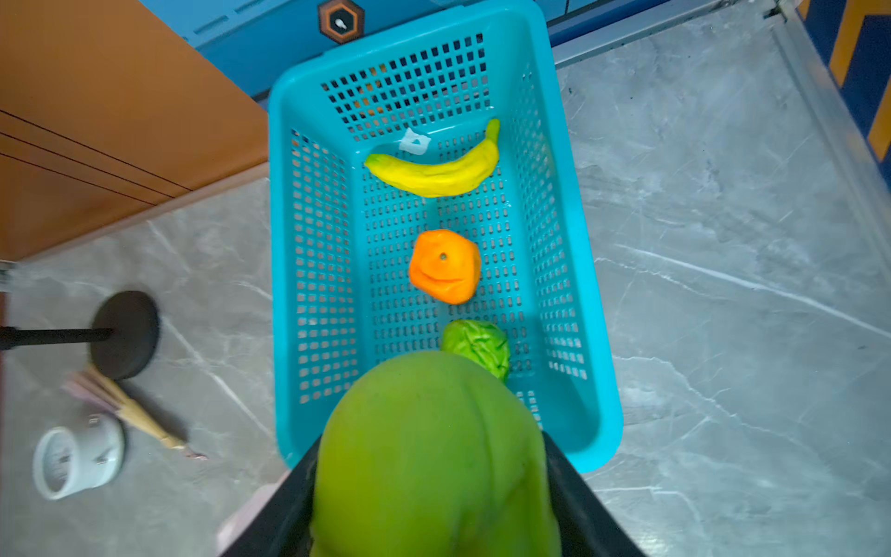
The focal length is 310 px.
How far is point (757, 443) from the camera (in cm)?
26.8
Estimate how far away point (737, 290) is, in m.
0.286
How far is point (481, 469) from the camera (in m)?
0.070
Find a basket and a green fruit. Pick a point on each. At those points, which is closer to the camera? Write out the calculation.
Basket: pixel (284, 242), depth ≈ 28.5 cm
Green fruit: pixel (429, 434), depth ≈ 7.1 cm
Depths: 7.1 < 28.5
Closer: green fruit
